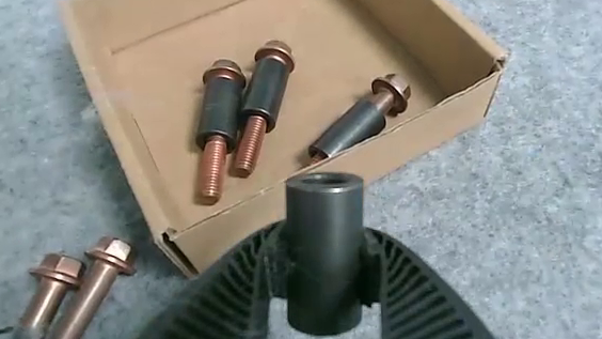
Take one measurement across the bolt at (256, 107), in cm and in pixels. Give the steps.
Physical span ≈ 1.6 cm
Edges: (244, 104), (278, 113)
Span in pixels = √((278 - 244)² + (113 - 104)²) = 35 px
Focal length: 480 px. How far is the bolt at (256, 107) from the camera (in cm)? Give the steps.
Depth = focal length × physical span / span in pixels = 480 × 1.6 / 35 = 21.9 cm
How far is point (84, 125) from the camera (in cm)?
23.6
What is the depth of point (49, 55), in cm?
26.9
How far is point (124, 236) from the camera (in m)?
0.200
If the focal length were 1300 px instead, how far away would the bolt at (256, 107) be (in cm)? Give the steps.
Depth = focal length × physical span / span in pixels = 1300 × 1.6 / 35 = 59.4 cm
